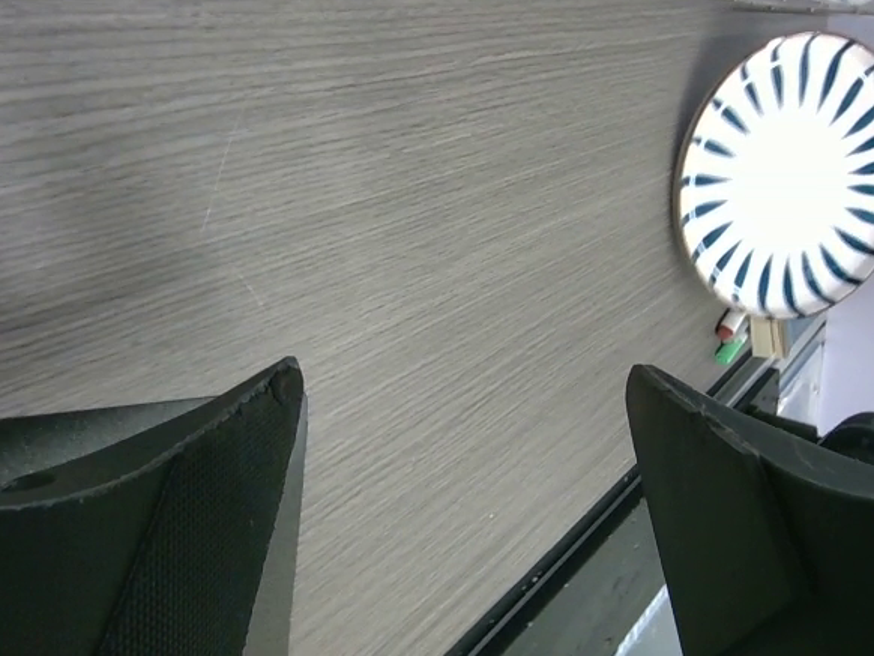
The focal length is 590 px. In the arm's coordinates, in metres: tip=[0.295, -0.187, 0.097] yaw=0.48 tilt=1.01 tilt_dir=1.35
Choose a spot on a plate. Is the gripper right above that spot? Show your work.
Plate: pixel (796, 182)
Going straight down, the gripper lands at: (296, 321)
Gap right in the picture ≈ 0.381 m
Gap up in the picture ≈ 0.054 m
Picture right, in the arm's axes = (cos(yaw), sin(yaw)) = (cos(0.48), sin(0.48)) = (0.887, 0.462)
Picture up, in the arm's axes = (-sin(yaw), cos(yaw)) = (-0.462, 0.887)
Move = gap right · picture right + gap up · picture up = 0.381 · (0.887, 0.462) + 0.054 · (-0.462, 0.887) = (0.313, 0.224) m
Target = tip + move = (0.295, -0.187) + (0.313, 0.224) = (0.608, 0.037) m
Distance to move = √(0.313² + 0.224²) = 0.385 m
Lined up (within 0.02 m)? 0.385 ≥ 0.02, so no
